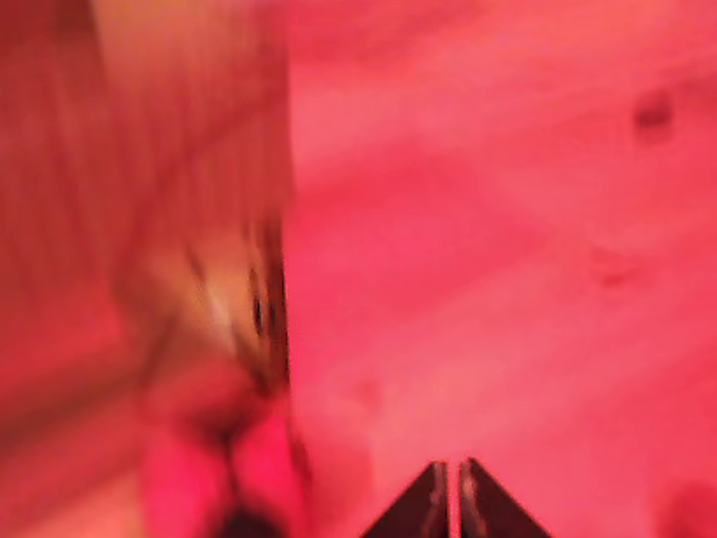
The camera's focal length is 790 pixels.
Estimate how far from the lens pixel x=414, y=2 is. 50.6 cm
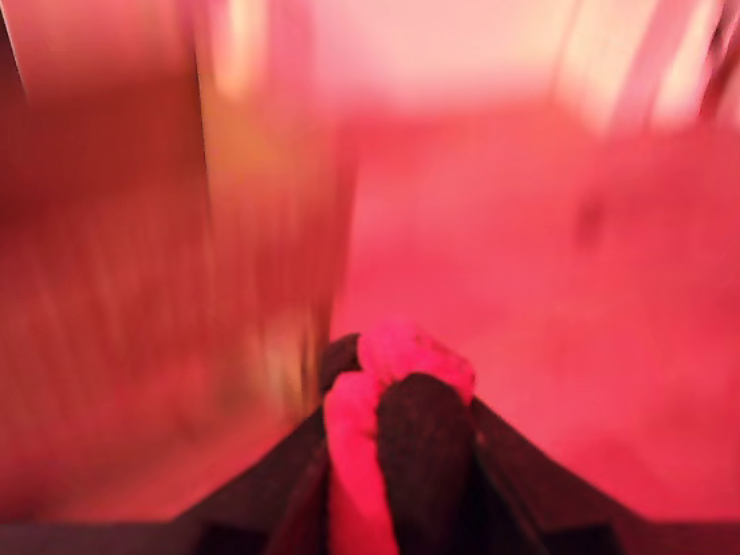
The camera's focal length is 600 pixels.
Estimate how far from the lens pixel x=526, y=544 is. 7.8 cm
